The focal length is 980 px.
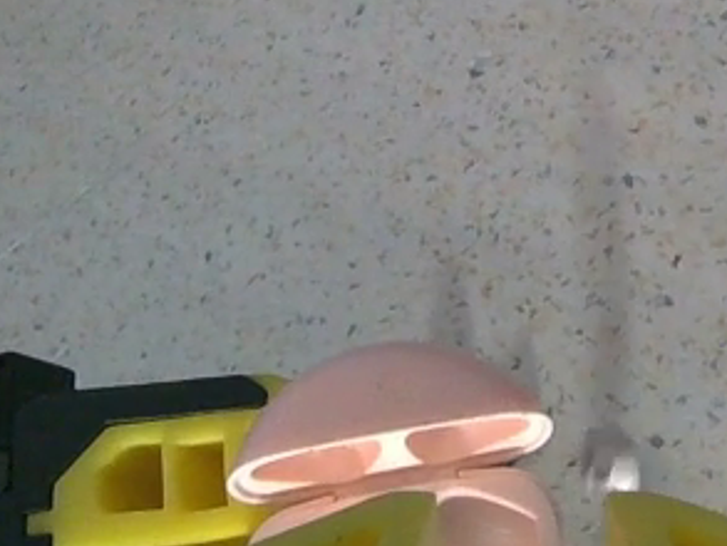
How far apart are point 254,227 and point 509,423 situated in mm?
219

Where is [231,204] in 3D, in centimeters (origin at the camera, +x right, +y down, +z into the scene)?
(-4.6, -2.5, 35.8)

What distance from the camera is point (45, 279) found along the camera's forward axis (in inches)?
15.81

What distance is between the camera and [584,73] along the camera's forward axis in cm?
29.2

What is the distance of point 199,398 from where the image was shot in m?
0.165

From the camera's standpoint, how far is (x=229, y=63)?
38.9cm

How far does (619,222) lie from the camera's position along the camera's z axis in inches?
10.54

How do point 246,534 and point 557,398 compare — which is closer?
point 246,534

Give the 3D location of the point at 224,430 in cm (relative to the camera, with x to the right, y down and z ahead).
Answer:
(-2.2, 2.5, 16.3)

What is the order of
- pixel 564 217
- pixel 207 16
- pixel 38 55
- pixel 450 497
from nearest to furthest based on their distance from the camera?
pixel 450 497 → pixel 564 217 → pixel 207 16 → pixel 38 55

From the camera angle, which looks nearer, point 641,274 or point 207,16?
point 641,274

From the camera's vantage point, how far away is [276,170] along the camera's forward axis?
35.2cm

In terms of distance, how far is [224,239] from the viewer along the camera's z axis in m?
0.354

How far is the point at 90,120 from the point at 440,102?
0.175 m

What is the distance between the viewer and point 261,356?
1.065ft

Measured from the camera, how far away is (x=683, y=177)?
0.856 feet

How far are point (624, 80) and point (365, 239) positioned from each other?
96 millimetres

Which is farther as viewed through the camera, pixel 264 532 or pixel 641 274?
pixel 641 274

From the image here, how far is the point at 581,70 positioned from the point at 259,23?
14.8 cm

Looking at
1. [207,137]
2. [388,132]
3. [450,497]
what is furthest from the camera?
[207,137]

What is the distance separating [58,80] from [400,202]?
0.210 m

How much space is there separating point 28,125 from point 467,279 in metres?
0.249

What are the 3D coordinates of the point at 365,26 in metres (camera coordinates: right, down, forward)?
(0.001, -0.091, 0.354)
